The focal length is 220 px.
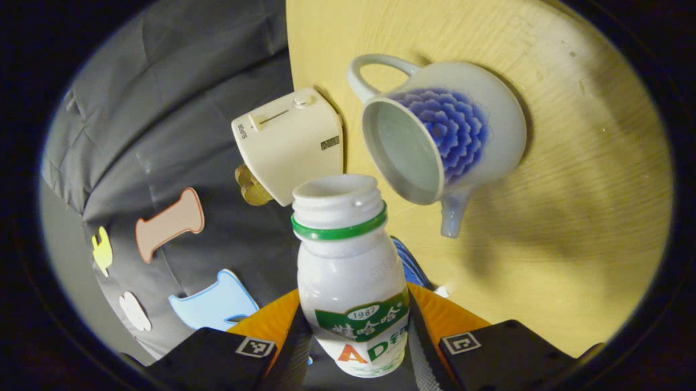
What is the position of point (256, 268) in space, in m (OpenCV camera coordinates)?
(-0.228, 0.205, 0.466)

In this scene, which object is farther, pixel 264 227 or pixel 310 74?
pixel 264 227

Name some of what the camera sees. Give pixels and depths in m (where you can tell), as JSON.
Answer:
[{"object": "cream toaster", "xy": [290, 141], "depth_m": 0.291}, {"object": "pale wood table", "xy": [593, 218]}, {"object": "white plastic water bottle", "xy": [350, 270]}, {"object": "teapot", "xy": [442, 131], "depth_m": 0.075}]

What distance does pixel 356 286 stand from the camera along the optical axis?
83 millimetres

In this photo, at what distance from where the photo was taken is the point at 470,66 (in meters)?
0.078

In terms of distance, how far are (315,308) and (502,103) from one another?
14.4 centimetres

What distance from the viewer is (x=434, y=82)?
0.273 ft

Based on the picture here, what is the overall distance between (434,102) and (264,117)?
0.909 feet

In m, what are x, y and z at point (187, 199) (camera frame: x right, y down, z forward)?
(-0.446, 0.014, 0.470)

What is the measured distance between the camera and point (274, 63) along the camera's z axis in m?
0.421

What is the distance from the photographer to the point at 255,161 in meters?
0.285

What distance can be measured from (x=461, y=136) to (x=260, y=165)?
280 mm

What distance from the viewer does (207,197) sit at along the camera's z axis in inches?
19.08

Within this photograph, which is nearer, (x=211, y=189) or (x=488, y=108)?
(x=488, y=108)

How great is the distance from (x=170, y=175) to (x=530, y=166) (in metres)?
0.675

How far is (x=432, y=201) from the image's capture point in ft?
0.319

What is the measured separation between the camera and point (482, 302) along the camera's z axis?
0.227 m
